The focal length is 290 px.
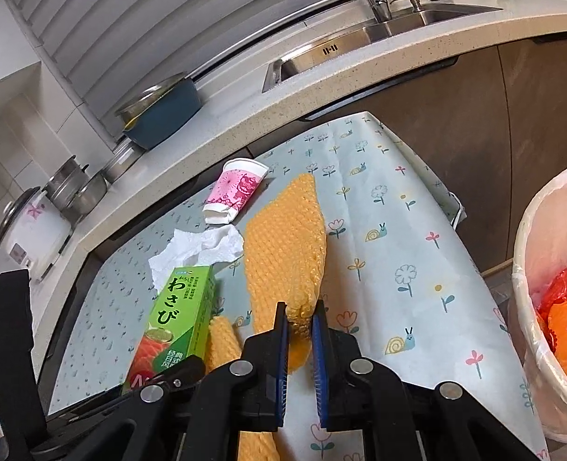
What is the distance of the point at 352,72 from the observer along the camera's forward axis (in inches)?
15.22

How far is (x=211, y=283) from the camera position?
0.269 meters

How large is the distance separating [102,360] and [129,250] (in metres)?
0.267

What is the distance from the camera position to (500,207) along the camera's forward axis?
0.576 meters

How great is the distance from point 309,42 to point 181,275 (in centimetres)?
87.0

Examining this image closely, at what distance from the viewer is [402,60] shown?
1.202ft

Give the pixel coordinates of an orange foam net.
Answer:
(287, 244)

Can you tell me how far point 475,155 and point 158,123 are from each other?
31.72 inches

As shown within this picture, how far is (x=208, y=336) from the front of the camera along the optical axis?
22.5cm

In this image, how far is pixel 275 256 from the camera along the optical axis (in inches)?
6.69

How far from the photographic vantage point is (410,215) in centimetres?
22.1

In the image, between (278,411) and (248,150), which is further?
(248,150)

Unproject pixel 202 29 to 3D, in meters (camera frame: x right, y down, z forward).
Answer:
(-0.293, -0.702, 0.805)

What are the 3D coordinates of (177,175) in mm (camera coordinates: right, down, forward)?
(-195, -101, 502)

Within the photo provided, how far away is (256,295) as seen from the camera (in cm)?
15.8

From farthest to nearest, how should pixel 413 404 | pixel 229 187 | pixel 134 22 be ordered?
pixel 134 22
pixel 229 187
pixel 413 404

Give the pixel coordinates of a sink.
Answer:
(345,48)

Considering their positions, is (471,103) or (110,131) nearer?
(471,103)

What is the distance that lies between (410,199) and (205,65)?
3.132 feet
